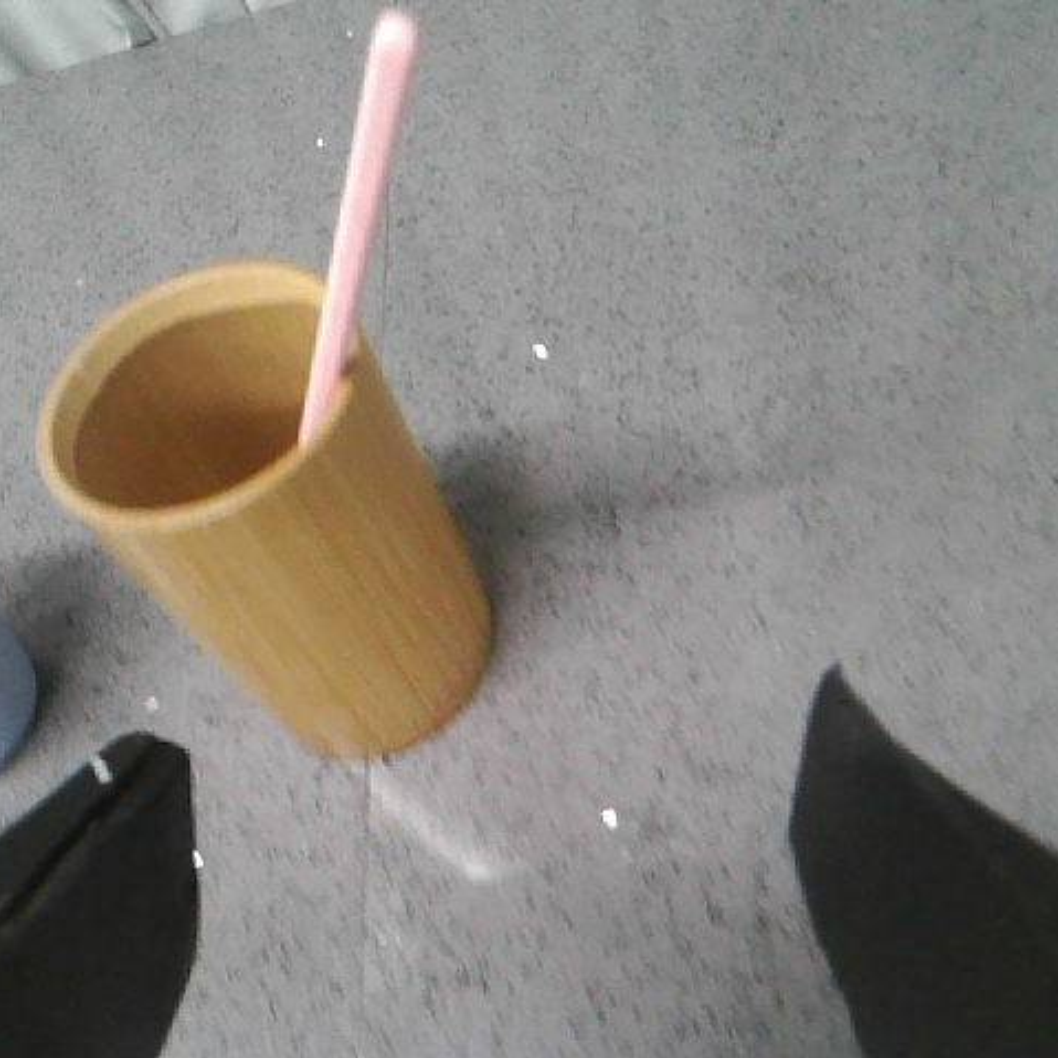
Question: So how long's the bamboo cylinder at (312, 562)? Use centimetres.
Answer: about 15.0 cm

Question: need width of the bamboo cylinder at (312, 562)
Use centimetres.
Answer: about 7.5 cm

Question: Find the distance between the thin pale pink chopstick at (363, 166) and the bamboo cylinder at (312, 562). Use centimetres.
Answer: about 9.7 cm

